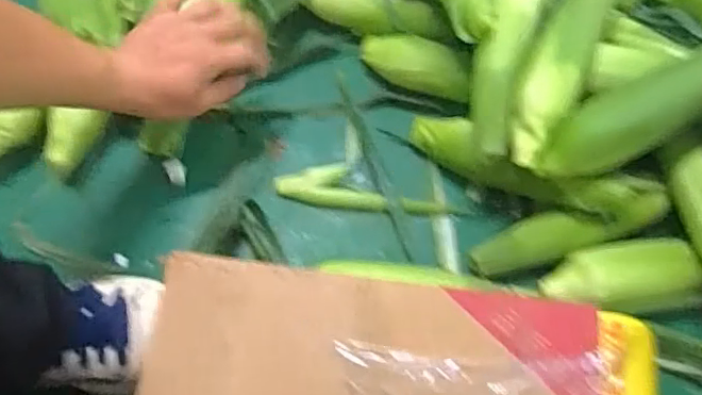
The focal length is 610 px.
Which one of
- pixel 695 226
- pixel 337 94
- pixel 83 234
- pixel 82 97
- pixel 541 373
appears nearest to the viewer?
pixel 541 373

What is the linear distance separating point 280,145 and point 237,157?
1.91 inches

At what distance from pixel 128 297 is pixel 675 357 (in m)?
0.525

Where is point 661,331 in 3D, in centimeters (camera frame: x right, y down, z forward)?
(30.5, 13.2, 59.7)

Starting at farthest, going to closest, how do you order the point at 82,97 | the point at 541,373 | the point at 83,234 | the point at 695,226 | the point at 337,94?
the point at 337,94, the point at 83,234, the point at 695,226, the point at 82,97, the point at 541,373

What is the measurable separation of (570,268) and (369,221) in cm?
20.7

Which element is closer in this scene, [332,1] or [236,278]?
[236,278]

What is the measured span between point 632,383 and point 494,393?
0.625 ft

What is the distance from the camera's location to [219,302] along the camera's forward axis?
0.402 m

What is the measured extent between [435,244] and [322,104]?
20.3 centimetres

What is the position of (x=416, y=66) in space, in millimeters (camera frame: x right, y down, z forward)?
(71, -143, 671)

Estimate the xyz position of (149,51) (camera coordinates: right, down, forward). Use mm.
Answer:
(-181, -130, 550)

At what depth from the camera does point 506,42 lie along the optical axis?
592mm

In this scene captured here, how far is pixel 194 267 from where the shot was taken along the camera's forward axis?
0.413m

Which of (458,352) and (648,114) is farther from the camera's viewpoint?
(648,114)

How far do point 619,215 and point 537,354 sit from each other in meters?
0.239

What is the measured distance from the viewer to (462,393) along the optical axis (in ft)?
1.259

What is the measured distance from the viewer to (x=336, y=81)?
2.314 ft

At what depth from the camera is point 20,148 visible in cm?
64.9

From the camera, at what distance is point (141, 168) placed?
66.4cm

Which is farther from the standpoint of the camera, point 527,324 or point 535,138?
point 535,138

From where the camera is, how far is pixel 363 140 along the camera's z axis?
67.9cm

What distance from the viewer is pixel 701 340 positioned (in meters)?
0.592
